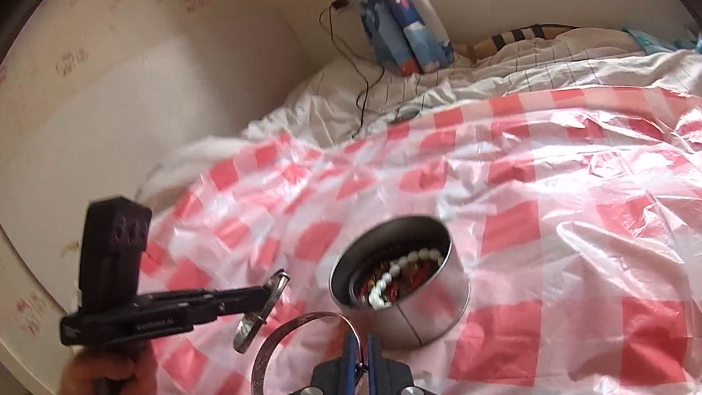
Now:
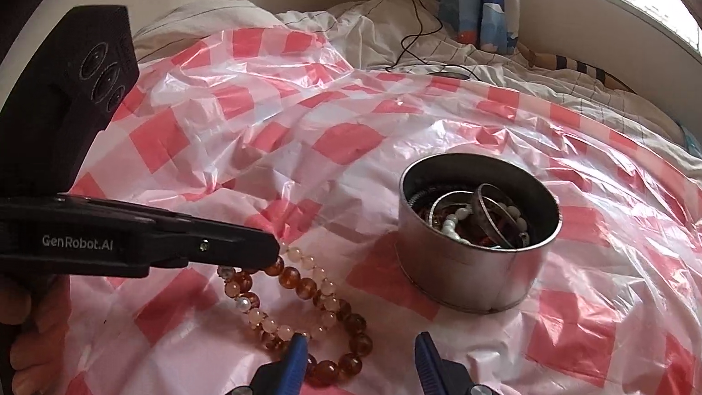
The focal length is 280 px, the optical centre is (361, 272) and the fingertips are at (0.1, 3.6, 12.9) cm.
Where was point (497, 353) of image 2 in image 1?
[423, 381]
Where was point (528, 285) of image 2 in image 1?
[454, 311]
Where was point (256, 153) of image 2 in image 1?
[262, 270]
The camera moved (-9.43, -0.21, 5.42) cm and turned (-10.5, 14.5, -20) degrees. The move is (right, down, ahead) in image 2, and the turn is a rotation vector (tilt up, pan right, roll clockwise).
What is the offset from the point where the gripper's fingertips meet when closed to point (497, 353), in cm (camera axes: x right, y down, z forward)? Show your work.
Match in image 1: (423, 381)
Lens distortion: too large to triangulate
Depth by eye ≈ 12.6 cm
Right of the camera ≈ 6.9 cm
Down from the camera ≈ 4.1 cm
Offset = (right, down, depth) - fingertips = (6.9, 4.1, 12.6) - (0.1, 3.6, 12.9) = (6.8, 0.5, -0.3) cm
Is that point where the fingertips would close? no
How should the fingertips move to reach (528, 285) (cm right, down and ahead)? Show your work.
Match in image 1: (454, 311)
Lens distortion: too large to triangulate
Depth by eye ≈ 13.5 cm
Right of the camera ≈ 9.2 cm
Down from the camera ≈ 0.7 cm
Offset = (right, down, depth) - fingertips = (9.2, 0.7, 13.5) - (0.1, 3.6, 12.9) = (9.1, -2.9, 0.6) cm
Is that point where the fingertips would close? no
